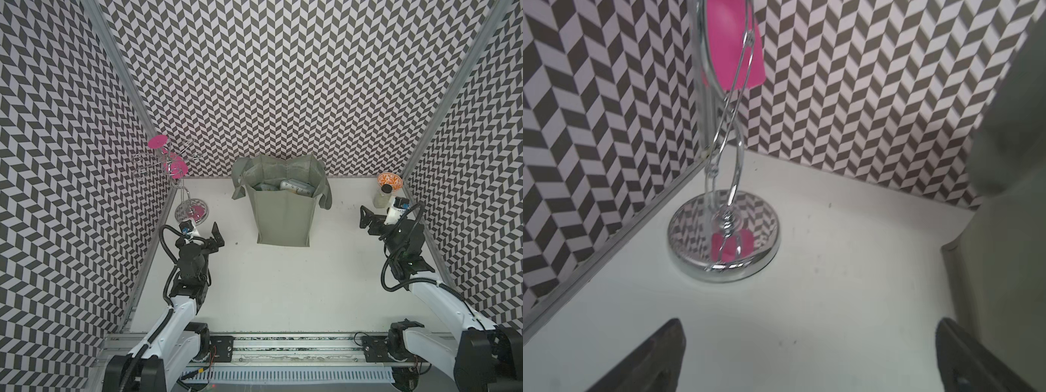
Prompt: From the jaws, how far left or right is the stand seen at column 724, row 240?
Response: 88 mm left, roughly.

Prompt: How much distance separates the camera from the stand seen at column 724, row 240?
Response: Roughly 349 mm.

